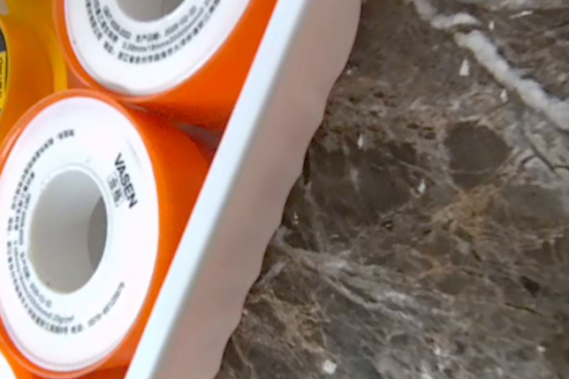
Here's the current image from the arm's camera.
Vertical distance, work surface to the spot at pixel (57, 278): 49 millimeters
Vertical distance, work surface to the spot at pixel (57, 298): 53 millimeters
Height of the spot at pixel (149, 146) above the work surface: 56 millimeters
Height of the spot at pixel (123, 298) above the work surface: 56 millimeters
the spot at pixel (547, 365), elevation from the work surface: 0 millimeters
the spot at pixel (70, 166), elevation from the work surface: 52 millimeters
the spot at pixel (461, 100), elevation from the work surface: 0 millimeters
